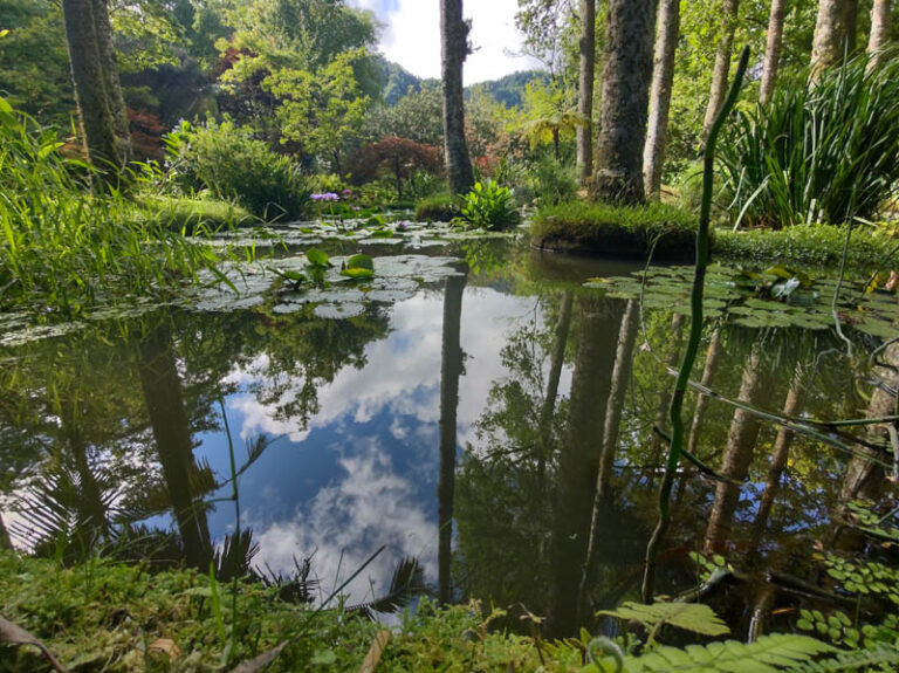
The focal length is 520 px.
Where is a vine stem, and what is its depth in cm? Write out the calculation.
Position in the image: (694, 332)
Edge pixels: (647, 599), (746, 47)
Span in the image = √((746 − 647)² + (599 − 47)²) = 561 px
True span ≈ 90.7 cm
Depth = focal length × true span ÷ span in the image = 520 × 90.7 ÷ 561 = 84.1 cm
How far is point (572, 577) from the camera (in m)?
1.181
